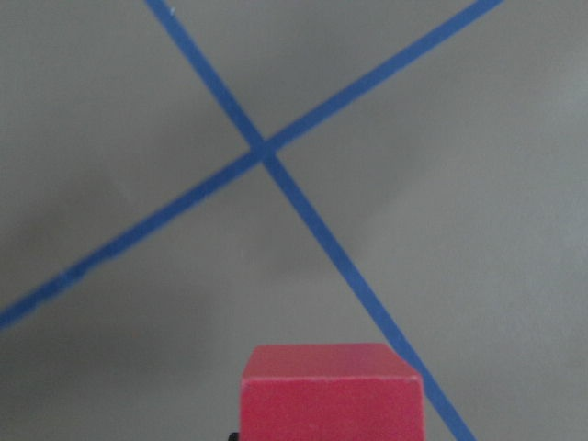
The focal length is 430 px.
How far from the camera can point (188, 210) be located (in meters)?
0.257

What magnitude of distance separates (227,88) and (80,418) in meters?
0.213

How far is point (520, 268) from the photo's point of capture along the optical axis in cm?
27.1

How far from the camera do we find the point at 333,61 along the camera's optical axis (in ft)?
0.887

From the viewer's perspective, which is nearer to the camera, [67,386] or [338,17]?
[67,386]

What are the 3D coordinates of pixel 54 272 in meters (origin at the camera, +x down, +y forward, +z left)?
(0.029, 0.249, 0.140)

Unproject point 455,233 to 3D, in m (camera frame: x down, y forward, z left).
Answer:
(0.007, 0.269, -0.102)

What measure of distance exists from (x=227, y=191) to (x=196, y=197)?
0.75 inches

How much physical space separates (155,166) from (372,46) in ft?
0.512

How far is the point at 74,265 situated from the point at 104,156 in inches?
2.64

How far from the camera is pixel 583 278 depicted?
27.4cm

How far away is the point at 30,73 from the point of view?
0.255 meters

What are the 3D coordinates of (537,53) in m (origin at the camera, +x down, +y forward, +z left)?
(-0.112, 0.282, -0.161)

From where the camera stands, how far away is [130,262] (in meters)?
0.253

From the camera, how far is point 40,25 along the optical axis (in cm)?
25.8

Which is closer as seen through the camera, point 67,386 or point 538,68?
point 67,386

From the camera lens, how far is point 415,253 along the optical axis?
26.7cm

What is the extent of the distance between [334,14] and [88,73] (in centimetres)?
15.7

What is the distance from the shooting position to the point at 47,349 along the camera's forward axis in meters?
0.246

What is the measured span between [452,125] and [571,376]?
0.177m
